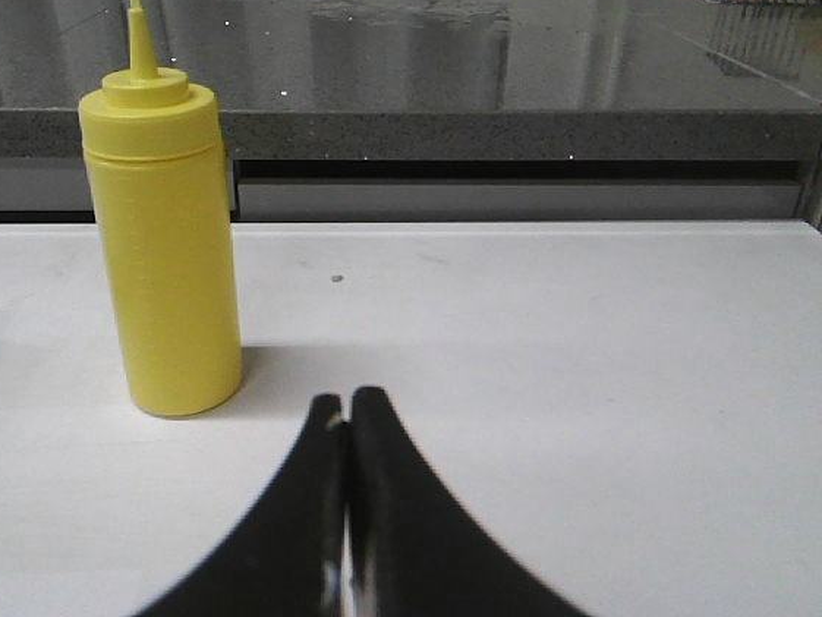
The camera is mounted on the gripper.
how should the end effector move to reach the bottle at <153, 139>, relative to itself
Reply in plain English.
=> Head 88 mm to the left, 6 mm up and 207 mm forward.
